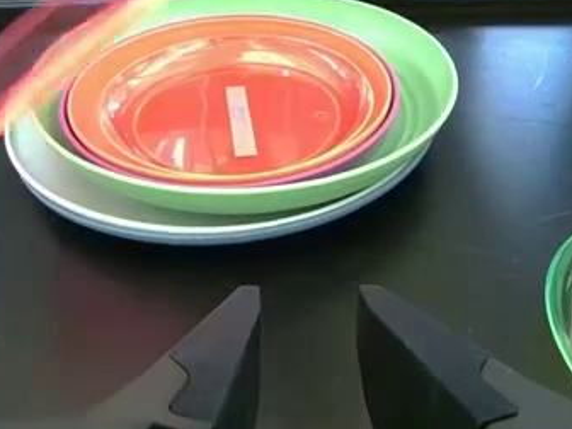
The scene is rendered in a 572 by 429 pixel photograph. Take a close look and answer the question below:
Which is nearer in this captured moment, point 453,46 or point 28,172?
point 28,172

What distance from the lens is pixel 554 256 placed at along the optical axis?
280 millimetres

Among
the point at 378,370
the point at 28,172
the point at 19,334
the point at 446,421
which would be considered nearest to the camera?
the point at 446,421

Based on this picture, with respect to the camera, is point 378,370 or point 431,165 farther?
point 431,165

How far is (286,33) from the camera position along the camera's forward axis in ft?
1.262

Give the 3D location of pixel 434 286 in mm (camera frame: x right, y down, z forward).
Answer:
(70, 34, 266)

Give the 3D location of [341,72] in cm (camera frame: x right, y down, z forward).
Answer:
(3.4, -9.0, 35.1)

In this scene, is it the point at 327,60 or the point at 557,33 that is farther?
the point at 557,33

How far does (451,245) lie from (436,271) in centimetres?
2.1

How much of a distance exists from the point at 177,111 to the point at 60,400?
0.192 metres

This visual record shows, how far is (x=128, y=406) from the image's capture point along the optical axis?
0.060 m

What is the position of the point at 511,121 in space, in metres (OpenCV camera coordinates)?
(0.150, -0.062, 0.376)

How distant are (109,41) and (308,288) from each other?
0.232 metres

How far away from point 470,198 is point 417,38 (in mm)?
120

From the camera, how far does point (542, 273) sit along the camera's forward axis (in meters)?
0.271

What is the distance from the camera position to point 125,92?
345 mm

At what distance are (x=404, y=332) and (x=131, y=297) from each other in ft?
0.667

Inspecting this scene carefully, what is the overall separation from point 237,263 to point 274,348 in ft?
0.185

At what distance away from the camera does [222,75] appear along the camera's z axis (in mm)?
377

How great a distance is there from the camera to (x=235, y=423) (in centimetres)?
7.1

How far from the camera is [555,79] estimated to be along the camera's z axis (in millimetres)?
421

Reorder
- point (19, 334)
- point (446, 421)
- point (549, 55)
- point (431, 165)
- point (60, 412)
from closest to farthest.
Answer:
point (446, 421) → point (60, 412) → point (19, 334) → point (431, 165) → point (549, 55)

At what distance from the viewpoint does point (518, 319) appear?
0.251 metres
